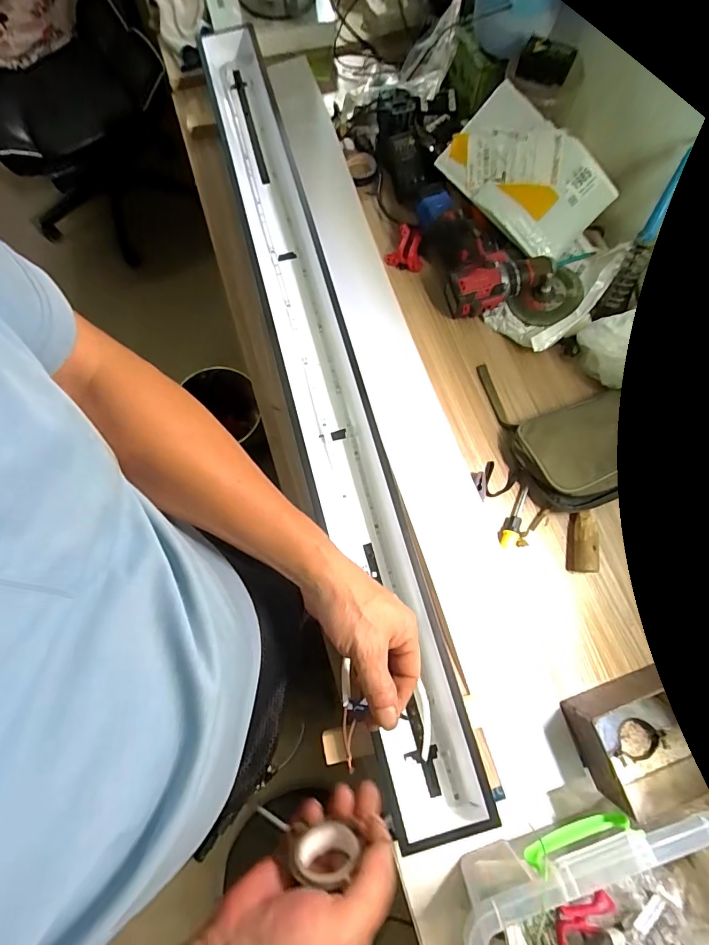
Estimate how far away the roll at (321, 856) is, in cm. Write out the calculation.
Endpoints: (288, 853), (361, 853)
Actual size ≈ 5.2 cm
Size in pixels = 361 - 288 = 73 px
Focal length ≈ 430 px
Depth = focal length * actual size / size in pixels = 430 * 5.2 / 73 = 30.6 cm
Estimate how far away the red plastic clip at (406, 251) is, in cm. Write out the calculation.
Endpoints: (403, 223), (403, 270)
Actual size ≈ 7.3 cm
Size in pixels = 270 - 223 = 47 px
Depth = focal length * actual size / size in pixels = 430 * 7.3 / 47 = 66.8 cm
